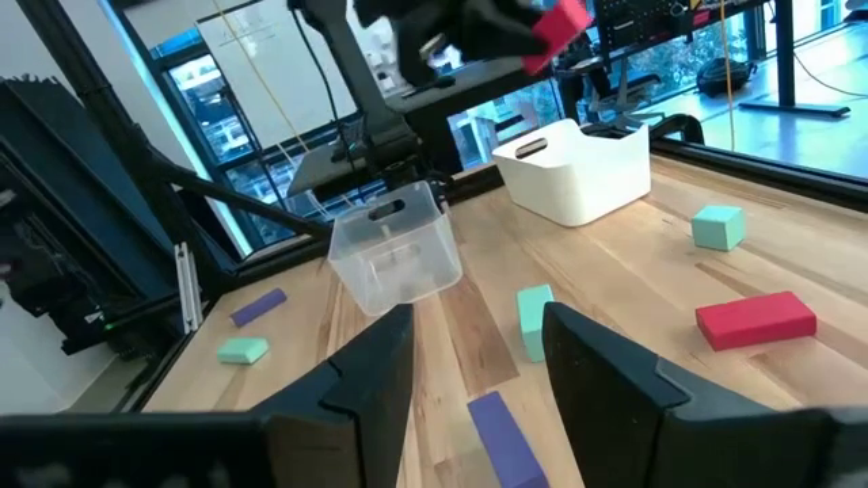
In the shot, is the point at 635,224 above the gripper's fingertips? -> yes
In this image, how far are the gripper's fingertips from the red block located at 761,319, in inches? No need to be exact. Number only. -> 11
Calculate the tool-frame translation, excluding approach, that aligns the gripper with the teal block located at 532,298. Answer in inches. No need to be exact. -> right 3; down 5
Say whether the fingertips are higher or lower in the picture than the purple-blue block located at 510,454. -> higher
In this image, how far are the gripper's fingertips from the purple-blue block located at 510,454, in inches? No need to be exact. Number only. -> 7
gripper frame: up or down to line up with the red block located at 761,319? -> down
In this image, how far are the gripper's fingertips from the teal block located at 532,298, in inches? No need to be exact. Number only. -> 11
